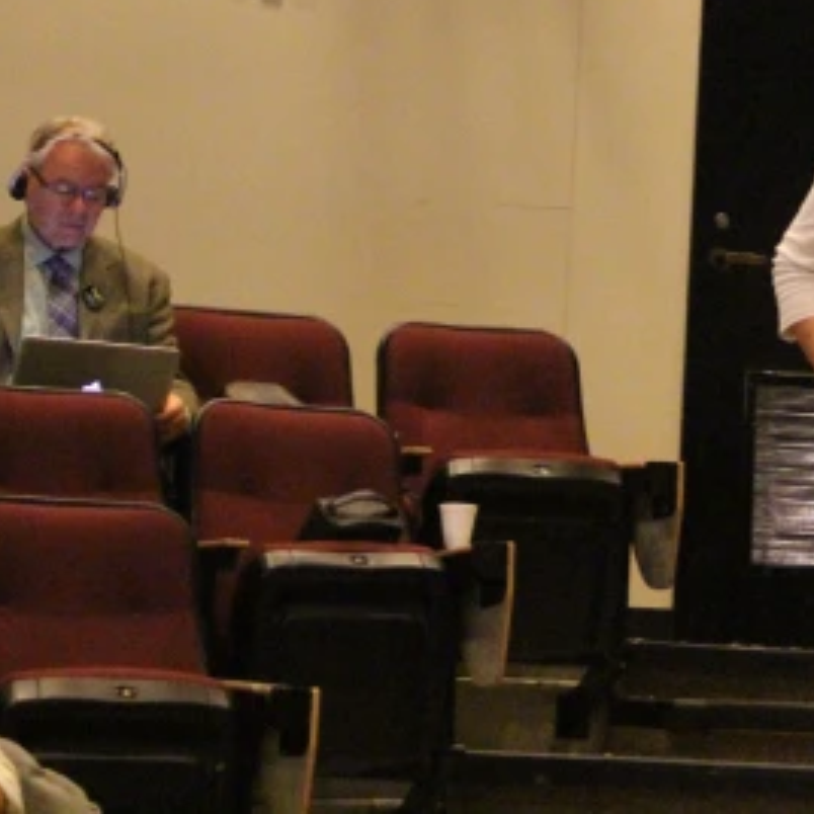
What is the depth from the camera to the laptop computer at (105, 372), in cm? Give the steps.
Opposite edges: (13, 371), (179, 380)
Actual size parallel to the image plane ~ 31.9 cm
Size in pixels = sqrt((179 - 13)**2 + (380 - 371)**2) = 166 px
Focal length ~ 5860 px
Distance from the camera = focal length * actual size / size in pixels = 5860 * 31.9 / 166 = 1126.1 cm
